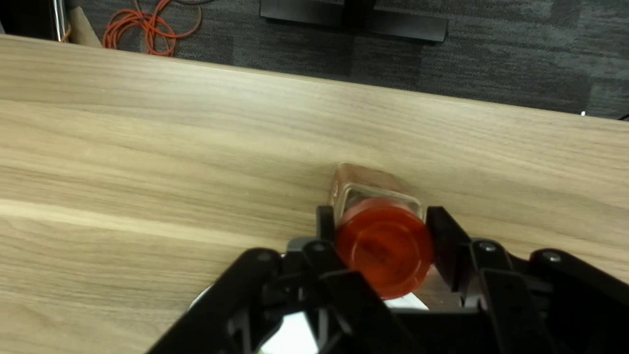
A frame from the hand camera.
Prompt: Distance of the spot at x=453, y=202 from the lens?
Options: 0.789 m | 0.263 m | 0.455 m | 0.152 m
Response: 0.263 m

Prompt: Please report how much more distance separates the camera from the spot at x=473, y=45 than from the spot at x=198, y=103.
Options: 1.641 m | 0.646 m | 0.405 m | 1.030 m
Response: 1.030 m

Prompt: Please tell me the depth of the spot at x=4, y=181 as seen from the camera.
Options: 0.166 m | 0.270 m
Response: 0.270 m

